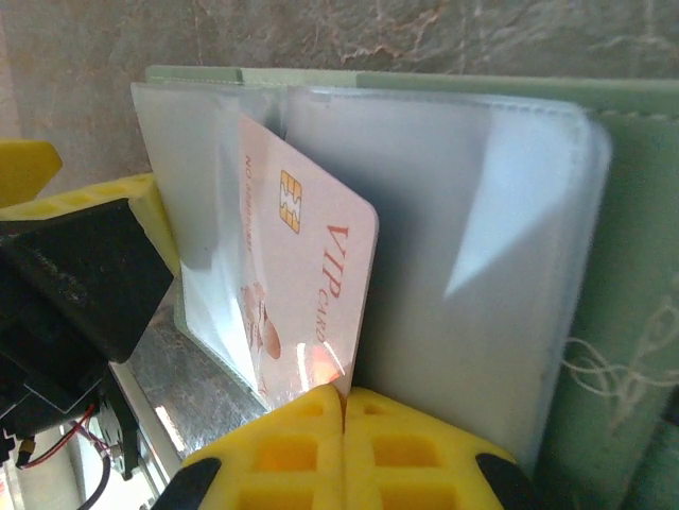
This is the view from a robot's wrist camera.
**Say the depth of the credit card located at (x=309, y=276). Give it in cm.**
8.6 cm

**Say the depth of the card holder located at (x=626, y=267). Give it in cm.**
5.4 cm

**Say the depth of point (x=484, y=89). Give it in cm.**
6.5 cm

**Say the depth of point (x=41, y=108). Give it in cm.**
36.4 cm

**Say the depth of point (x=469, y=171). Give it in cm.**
6.0 cm

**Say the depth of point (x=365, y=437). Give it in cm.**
6.9 cm

